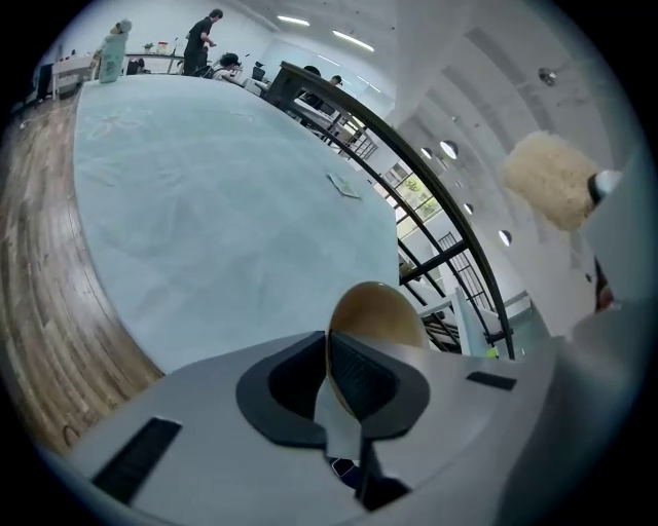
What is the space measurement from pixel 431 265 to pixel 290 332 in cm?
110.2

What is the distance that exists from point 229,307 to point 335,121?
2339 millimetres

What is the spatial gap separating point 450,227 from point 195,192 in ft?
28.785

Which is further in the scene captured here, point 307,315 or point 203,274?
point 307,315

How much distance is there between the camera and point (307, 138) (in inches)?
20.05

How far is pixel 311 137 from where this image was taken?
0.551m

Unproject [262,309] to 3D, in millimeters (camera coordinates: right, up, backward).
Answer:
(-57, -46, -129)

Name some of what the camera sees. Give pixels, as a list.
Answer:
- round brown wooden bowl (382,312)

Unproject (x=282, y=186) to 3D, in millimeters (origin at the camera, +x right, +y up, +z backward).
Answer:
(-74, 120, -240)

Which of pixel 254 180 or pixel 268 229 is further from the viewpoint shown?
pixel 254 180

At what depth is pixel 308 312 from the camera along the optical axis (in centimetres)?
15.6

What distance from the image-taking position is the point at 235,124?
26.2 cm

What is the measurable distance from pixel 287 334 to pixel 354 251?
0.180 m

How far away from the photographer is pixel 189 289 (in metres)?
0.098

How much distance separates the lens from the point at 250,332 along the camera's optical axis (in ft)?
0.368

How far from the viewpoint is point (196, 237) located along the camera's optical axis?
4.70 inches

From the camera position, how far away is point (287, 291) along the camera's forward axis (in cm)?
15.4

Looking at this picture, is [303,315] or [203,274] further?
[303,315]
